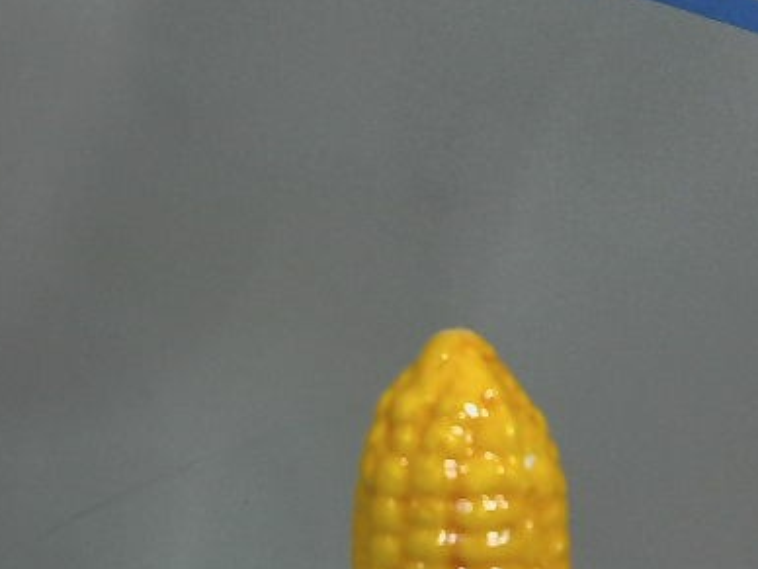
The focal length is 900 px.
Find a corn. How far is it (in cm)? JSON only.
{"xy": [462, 497], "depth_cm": 13.5}
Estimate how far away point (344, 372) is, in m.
0.313
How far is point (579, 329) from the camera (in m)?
0.305
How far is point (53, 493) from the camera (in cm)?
32.5
